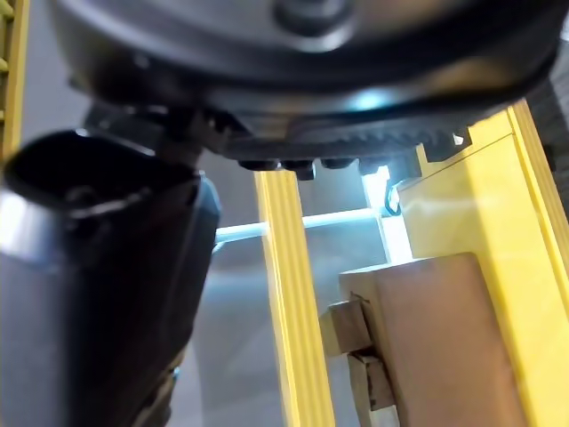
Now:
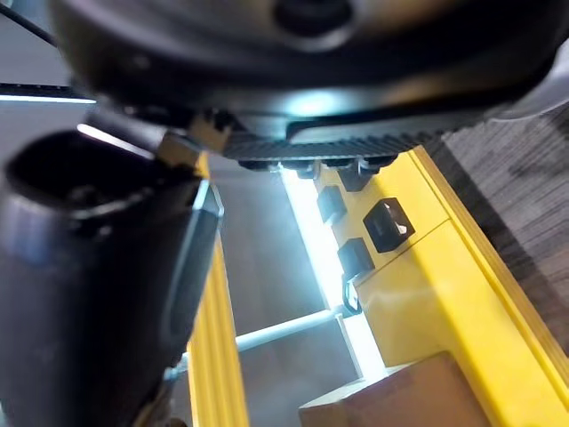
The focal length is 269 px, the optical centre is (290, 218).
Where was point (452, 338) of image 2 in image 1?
[480, 243]
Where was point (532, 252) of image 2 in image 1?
out of view
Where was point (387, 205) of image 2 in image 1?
hidden
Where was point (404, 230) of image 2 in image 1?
[460, 142]
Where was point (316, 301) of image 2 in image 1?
[360, 199]
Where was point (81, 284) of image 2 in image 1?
on the gripper
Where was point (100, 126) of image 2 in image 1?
on the gripper
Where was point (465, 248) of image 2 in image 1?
[520, 164]
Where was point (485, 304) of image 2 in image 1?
[522, 217]
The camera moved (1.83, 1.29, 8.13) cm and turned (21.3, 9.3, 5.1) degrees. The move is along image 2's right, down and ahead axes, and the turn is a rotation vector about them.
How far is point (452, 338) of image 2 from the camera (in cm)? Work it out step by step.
In image 1: (480, 243)
Lens distortion: small
Without the rotation = (480, 243) rotated by (-21.3, -9.3, -5.1) degrees = (440, 329)
Parallax in x = 440 - 452 = -12 px
Pixels from centre = 440 - 290 = 150 px
Depth = (focal length * move right - pixels from centre * move ahead) / parallax = (269 * 1.83 - 150 * 8.13) / (-12) = (492.27 - 1219.5) / (-12) = -727.23 / (-12) = 60.6 cm
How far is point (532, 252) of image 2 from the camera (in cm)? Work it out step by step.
In image 1: out of view, so can't triangulate
Estimated depth: about 65.6 cm
